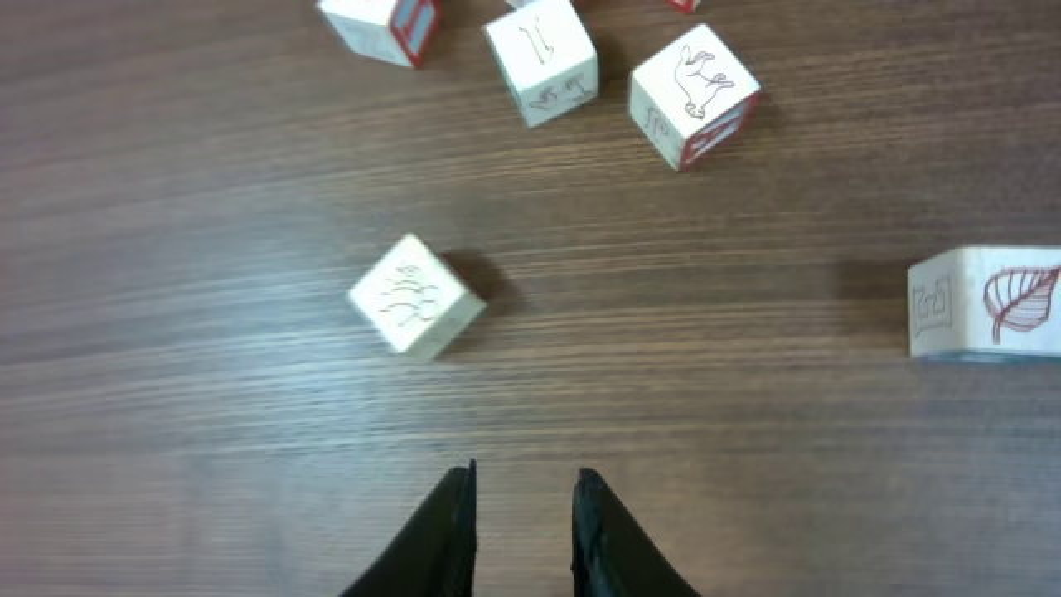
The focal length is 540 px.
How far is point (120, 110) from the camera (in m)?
0.257
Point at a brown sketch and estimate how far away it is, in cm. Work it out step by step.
Pixel: (1018, 289)
Edge pixels: (1022, 267), (1022, 330)
Size in pixels = 330 - 267 = 63 px
Actual size ≈ 1.8 cm
Depth = focal length * actual size / size in pixels = 540 * 1.8 / 63 = 15.4 cm
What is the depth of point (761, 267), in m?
0.195
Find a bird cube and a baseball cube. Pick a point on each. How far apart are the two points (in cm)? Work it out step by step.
Bird cube: pixel (693, 88), depth ≈ 18.0 cm
Baseball cube: pixel (539, 38), depth ≈ 19.3 cm
Gap across the image ≈ 5.6 cm
Depth gap = 19.3 - 18.0 = 1.3 cm
Distance = sqrt(gap across the image^2 + depth gap^2) = sqrt(5.6^2 + 1.3^2) = 5.7 cm
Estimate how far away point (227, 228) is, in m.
0.236
